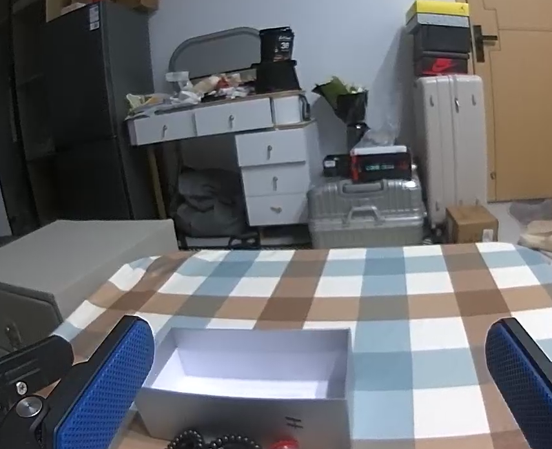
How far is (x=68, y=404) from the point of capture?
0.073 m

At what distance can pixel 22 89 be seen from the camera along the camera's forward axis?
84.84 inches

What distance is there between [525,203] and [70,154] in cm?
269.4

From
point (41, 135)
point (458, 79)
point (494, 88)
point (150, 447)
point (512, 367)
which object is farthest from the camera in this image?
point (41, 135)

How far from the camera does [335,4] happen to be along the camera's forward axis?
6.378ft

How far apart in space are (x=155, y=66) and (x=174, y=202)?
89.3 centimetres

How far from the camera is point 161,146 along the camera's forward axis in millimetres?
2256

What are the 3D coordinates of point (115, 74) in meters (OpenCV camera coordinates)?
(-0.904, -0.805, 1.965)

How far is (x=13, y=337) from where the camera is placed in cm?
63.5

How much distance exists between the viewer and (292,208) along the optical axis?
192.0cm

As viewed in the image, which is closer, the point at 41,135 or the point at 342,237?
the point at 342,237

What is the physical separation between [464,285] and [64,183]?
237.2 centimetres

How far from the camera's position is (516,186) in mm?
2019

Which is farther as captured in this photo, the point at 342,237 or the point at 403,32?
the point at 403,32

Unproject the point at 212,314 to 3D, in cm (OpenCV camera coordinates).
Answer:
(-8.9, 12.3, 53.4)

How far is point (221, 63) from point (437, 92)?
1242 millimetres

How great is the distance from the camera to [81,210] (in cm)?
225.2

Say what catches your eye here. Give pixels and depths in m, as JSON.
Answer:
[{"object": "grey box", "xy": [252, 420], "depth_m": 0.284}]
